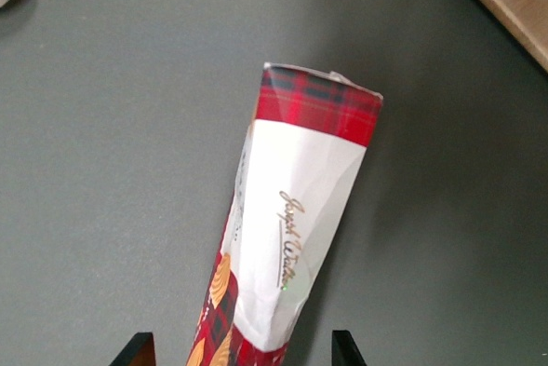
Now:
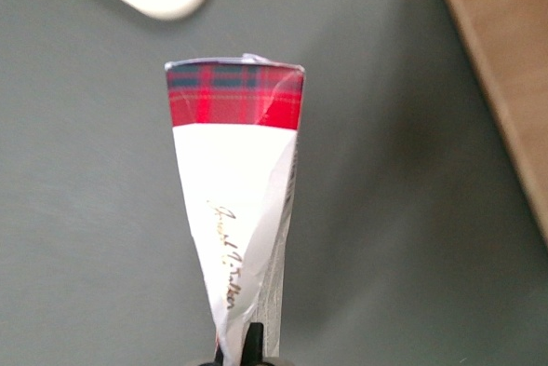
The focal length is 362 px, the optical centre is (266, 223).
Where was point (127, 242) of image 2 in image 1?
[50, 303]
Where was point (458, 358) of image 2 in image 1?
[535, 354]
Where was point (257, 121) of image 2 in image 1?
moved
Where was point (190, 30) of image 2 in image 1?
[39, 25]
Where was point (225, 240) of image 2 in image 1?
moved
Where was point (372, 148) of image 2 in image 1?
hidden
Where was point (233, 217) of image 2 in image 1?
moved
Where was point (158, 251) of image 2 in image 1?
[89, 306]
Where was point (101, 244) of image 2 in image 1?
[21, 313]
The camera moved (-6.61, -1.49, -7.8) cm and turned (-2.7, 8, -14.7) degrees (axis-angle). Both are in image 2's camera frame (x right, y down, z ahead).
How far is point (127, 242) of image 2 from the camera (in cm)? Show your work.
In image 1: (50, 303)
Lens distortion: small
With the camera's turn undone = (50, 303) rotated by (2.7, -8, 14.7) degrees = (-36, 223)
Parallax in x = -36 - 127 = -163 px
Pixels from centre = -36 - 266 = -302 px
Depth = (focal length * move right - pixels from centre * move ahead) / parallax = (362 * (-6.61) - (-302) * (-7.8)) / (-163) = (-2392.82 - 2355.6) / (-163) = -4748.42 / (-163) = 29.1 cm
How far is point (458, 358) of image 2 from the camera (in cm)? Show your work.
In image 1: (535, 354)
Lens distortion: small
With the camera's turn undone = (535, 354) rotated by (2.7, -8, 14.7) degrees = (425, 377)
Parallax in x = 425 - 458 = -33 px
Pixels from centre = 425 - 266 = 159 px
Depth = (focal length * move right - pixels from centre * move ahead) / parallax = (362 * (-6.61) - 159 * (-7.8)) / (-33) = (-2392.82 - (-1240.2)) / (-33) = -1152.62 / (-33) = 34.9 cm
